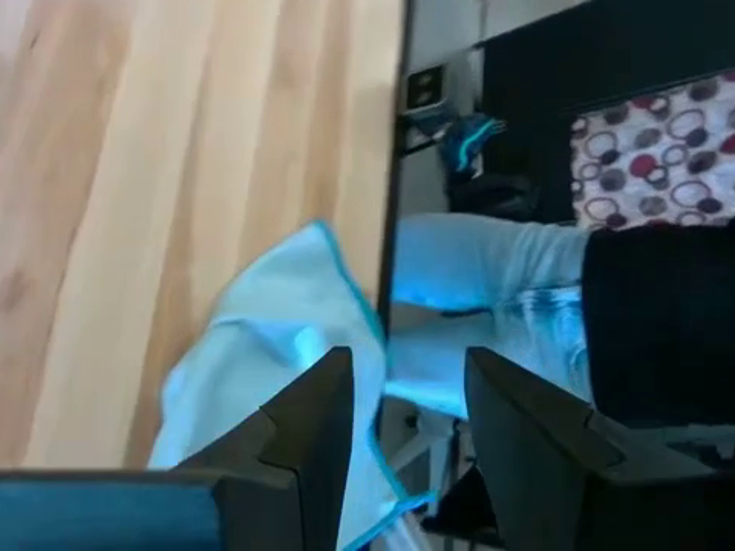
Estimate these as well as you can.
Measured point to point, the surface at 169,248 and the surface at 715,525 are 271mm apart.
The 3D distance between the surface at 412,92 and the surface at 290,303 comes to 242mm.
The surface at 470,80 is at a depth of 2581mm.
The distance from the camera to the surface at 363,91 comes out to 418mm.
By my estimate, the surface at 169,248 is 271mm from the camera.
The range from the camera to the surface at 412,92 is 442mm.
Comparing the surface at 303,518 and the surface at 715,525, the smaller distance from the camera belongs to the surface at 715,525.
